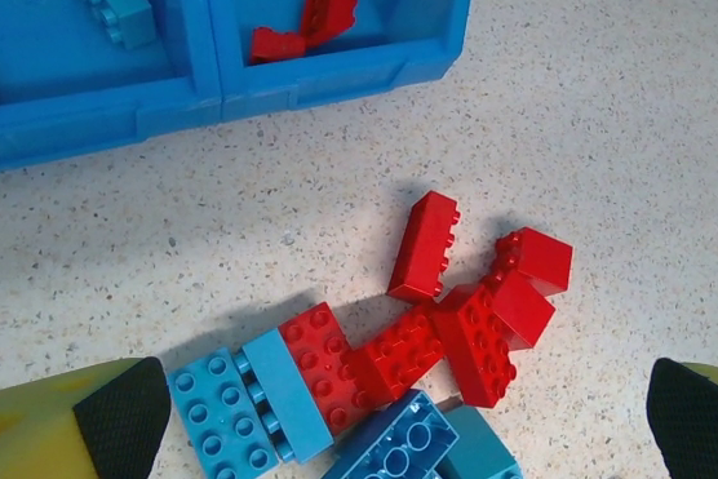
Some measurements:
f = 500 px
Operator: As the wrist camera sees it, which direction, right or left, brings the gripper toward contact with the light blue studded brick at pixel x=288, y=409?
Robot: left
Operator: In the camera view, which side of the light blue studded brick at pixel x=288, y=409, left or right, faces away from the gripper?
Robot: left
